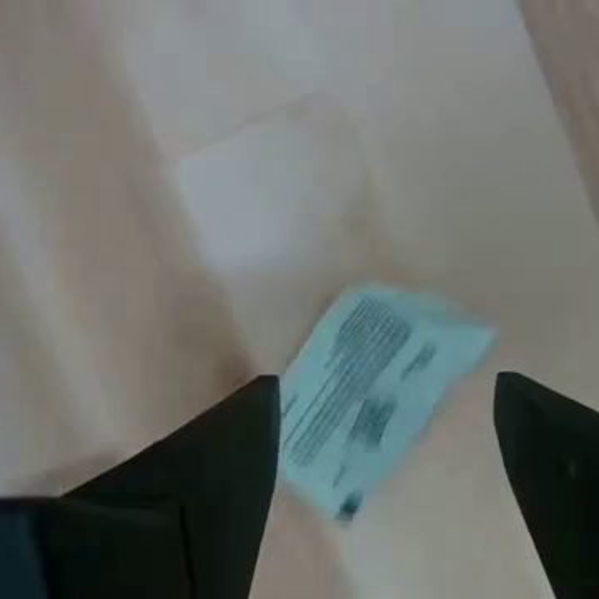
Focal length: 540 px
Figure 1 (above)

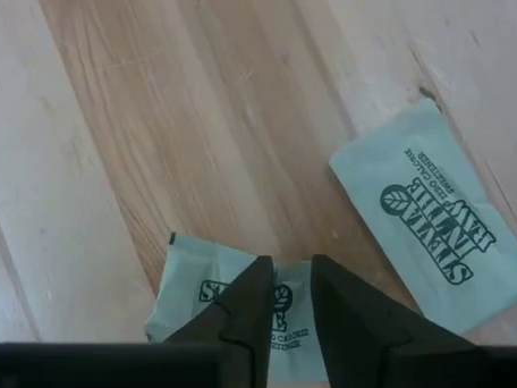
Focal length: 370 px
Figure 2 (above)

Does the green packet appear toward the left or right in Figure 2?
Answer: Right.
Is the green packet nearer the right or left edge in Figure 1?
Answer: Right.
